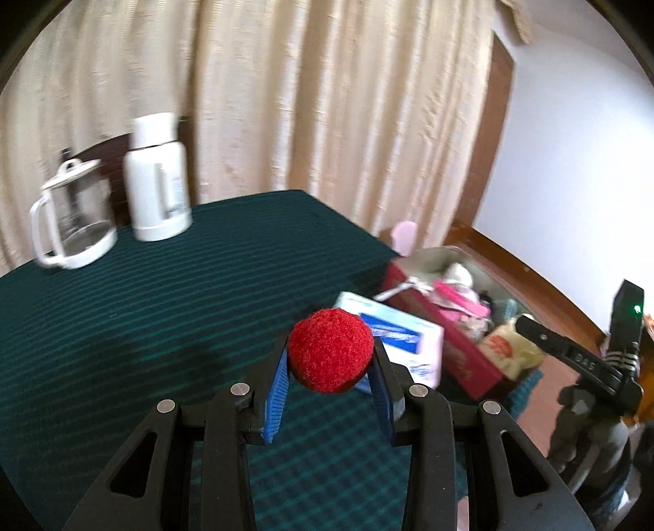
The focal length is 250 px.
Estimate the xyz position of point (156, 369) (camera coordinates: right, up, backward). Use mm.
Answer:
(-189, -103, -218)

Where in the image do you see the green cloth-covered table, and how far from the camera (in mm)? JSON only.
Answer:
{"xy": [163, 293], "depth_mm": 307}

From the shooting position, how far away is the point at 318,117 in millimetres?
660

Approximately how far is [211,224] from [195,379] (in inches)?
13.59

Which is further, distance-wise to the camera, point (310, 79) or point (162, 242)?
point (310, 79)

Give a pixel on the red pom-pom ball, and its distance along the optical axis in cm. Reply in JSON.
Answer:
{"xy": [330, 351], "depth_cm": 9.6}

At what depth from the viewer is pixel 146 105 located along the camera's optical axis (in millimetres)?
420

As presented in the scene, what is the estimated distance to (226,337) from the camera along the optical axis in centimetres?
27.4

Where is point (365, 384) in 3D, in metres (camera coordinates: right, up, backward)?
(0.038, -0.107, -0.233)

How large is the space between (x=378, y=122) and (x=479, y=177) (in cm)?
163.4

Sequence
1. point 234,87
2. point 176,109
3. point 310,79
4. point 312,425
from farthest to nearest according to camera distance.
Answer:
point 310,79, point 234,87, point 176,109, point 312,425

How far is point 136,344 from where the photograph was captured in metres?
0.23

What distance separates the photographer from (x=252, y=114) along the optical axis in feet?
2.01

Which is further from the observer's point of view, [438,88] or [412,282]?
[438,88]

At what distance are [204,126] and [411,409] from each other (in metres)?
0.67

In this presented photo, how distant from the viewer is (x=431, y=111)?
2.935ft

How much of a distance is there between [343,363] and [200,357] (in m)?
0.22

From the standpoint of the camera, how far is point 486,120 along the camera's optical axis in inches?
56.90

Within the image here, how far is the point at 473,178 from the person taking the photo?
178.9cm
